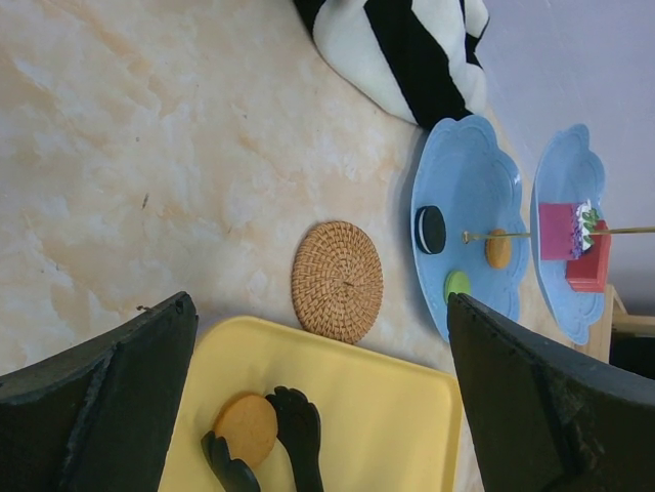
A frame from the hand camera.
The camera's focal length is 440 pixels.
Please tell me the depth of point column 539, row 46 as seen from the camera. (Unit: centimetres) 52.2 centimetres
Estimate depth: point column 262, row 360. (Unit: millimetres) 281 millimetres
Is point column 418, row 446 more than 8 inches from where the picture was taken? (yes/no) Yes
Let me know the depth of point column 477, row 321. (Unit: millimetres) 121 millimetres
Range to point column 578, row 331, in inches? 16.3 inches
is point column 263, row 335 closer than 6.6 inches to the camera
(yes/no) No
